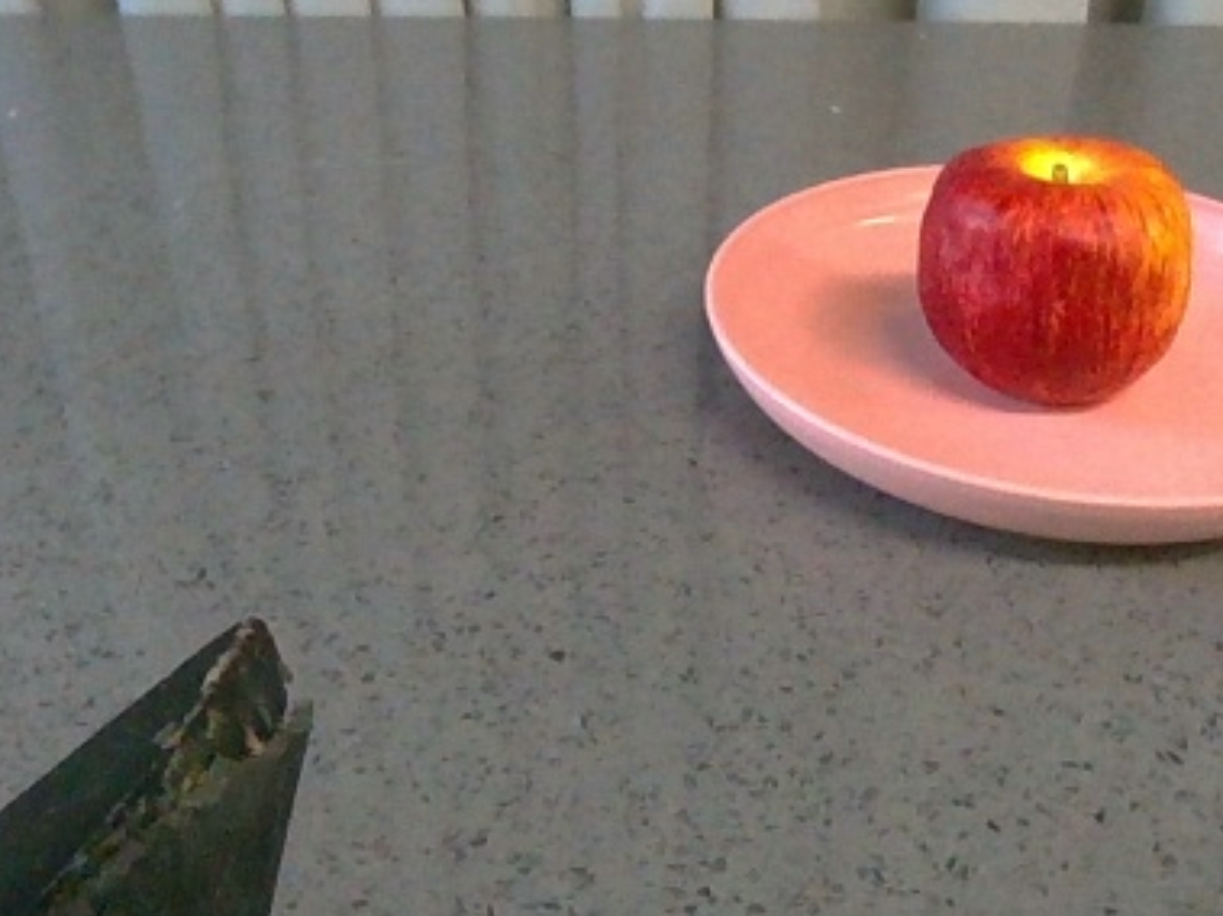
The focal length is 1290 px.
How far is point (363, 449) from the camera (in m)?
0.340
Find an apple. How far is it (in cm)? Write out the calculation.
Location: (1050, 266)
Endpoints: (918, 272), (1192, 272)
Size in the image = 1192 - 918 = 274 px
Real size ≈ 6.9 cm
Depth = focal length * real size / size in the image = 1290 * 6.9 / 274 = 32.5 cm
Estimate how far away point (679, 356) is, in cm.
38.4
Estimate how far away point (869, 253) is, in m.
0.421
